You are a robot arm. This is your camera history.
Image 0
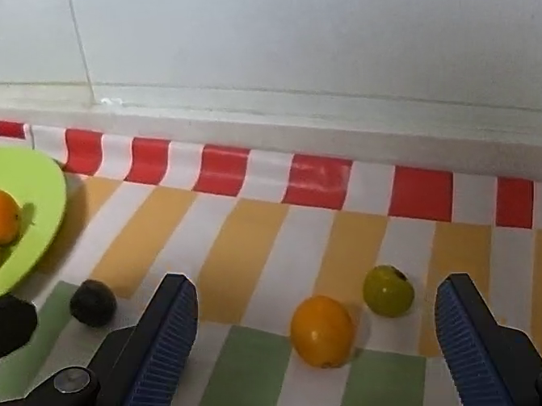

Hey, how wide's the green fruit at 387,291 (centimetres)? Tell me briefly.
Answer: About 2.8 cm, judging by the image.
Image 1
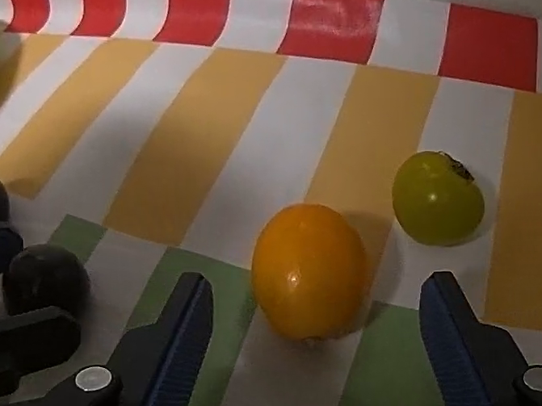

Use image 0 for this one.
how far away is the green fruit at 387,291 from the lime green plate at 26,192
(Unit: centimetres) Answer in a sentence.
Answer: It comes to 29.1 cm.
